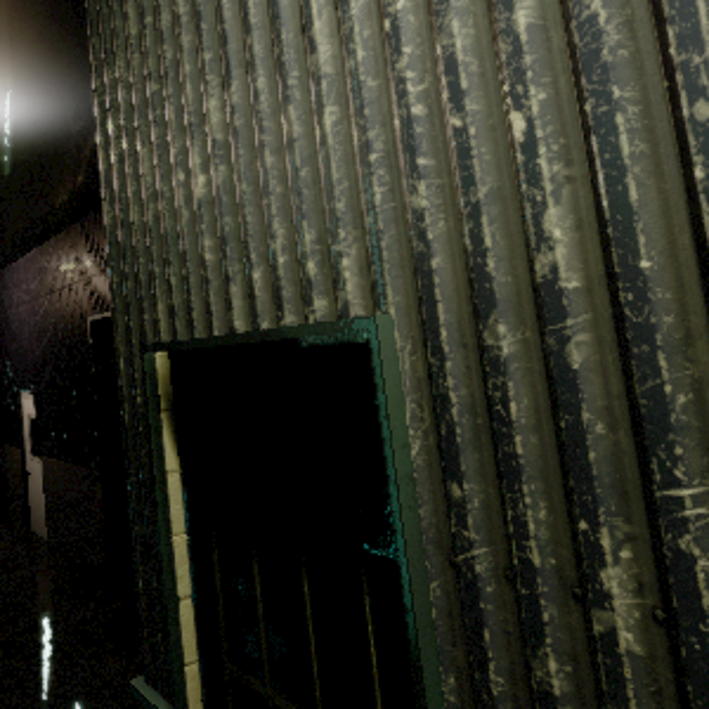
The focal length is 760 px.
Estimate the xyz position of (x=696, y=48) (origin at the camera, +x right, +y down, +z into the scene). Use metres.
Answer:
(0.54, -0.50, 1.23)

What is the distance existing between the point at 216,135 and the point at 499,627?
1713 mm

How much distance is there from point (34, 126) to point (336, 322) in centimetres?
470

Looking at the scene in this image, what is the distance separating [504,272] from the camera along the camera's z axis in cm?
161

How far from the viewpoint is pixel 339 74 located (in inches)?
76.6

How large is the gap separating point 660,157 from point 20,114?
5191 mm

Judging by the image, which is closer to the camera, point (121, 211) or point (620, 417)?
point (620, 417)

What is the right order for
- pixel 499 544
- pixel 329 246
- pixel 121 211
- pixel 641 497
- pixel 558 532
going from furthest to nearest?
pixel 121 211 > pixel 329 246 > pixel 499 544 > pixel 558 532 > pixel 641 497

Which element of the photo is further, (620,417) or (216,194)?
(216,194)

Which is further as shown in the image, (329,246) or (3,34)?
(3,34)

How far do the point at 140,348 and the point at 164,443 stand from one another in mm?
401

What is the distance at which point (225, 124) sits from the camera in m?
2.46

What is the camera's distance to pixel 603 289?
56.6 inches

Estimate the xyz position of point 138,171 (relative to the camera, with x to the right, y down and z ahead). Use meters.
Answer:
(-0.94, -0.80, 3.10)

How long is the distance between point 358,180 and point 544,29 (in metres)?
0.64

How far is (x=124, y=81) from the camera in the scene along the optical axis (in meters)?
3.13

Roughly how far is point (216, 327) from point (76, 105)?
348 cm

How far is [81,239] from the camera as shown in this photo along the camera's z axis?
32.6 feet

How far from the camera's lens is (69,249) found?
10.4m

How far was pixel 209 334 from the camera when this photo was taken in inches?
107

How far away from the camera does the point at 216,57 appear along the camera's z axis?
246 cm

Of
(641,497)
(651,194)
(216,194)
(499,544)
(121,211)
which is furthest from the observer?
(121,211)

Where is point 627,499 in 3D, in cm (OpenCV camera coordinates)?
(47, 24, 147)
